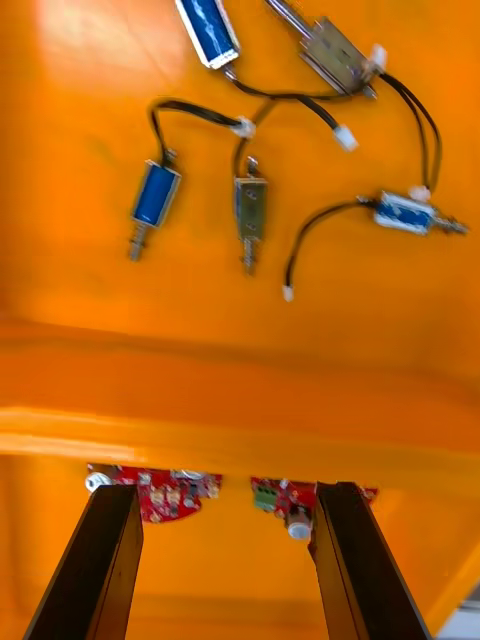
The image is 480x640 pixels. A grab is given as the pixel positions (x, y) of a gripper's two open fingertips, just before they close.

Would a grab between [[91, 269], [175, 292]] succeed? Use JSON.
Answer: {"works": false, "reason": "misses"}

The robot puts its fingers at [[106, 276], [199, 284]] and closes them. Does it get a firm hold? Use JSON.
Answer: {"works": false, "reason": "misses"}

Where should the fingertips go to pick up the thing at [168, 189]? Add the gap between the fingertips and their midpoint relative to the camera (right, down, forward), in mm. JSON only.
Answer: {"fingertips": [[117, 181], [197, 201]], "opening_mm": 40, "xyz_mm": [-35, -58, 192]}

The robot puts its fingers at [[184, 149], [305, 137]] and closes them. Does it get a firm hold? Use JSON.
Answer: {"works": false, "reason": "slips"}

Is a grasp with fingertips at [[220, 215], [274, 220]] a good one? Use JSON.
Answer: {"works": true}

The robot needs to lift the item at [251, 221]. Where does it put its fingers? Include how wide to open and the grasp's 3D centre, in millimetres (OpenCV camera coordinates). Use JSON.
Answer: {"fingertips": [[212, 218], [285, 217]], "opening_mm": 37, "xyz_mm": [10, -47, 200]}

